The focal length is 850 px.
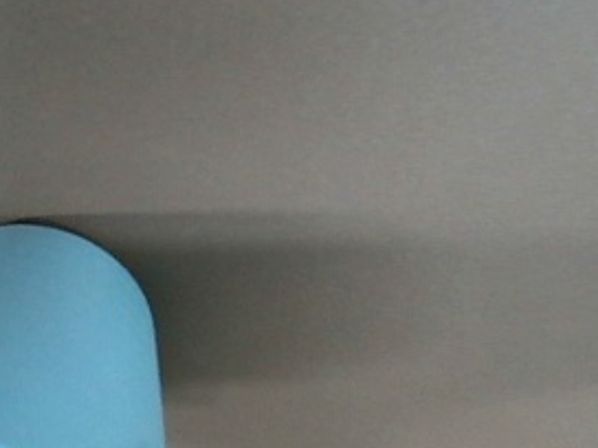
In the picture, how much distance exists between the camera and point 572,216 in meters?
0.200

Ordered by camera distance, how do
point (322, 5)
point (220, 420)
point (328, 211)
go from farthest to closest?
point (220, 420) → point (328, 211) → point (322, 5)

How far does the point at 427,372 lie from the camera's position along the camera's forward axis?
0.719 ft

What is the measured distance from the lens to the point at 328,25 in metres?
0.176

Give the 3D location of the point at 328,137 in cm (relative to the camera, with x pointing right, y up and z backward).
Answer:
(0.6, 1.9, -18.7)

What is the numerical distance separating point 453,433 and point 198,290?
7.9cm

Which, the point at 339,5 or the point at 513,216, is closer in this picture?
the point at 339,5

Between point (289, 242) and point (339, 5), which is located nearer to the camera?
point (339, 5)

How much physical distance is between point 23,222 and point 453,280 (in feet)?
0.335

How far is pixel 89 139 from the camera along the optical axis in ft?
0.603

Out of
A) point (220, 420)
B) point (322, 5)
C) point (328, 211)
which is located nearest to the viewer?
point (322, 5)

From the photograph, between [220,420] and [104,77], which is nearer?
[104,77]

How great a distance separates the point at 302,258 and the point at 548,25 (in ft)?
0.238

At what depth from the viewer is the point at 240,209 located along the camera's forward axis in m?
0.194

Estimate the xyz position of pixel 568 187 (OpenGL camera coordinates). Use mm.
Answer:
(59, 8, -197)

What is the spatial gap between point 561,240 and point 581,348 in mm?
32

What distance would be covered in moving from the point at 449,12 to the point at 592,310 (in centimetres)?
8.3

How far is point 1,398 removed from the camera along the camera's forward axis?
0.414ft

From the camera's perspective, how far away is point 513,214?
0.199 metres

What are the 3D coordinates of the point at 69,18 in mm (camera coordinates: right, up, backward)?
(-47, 43, -171)

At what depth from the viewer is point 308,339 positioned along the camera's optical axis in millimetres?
212

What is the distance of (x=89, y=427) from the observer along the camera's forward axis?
0.437 feet

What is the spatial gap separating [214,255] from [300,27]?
5.7cm
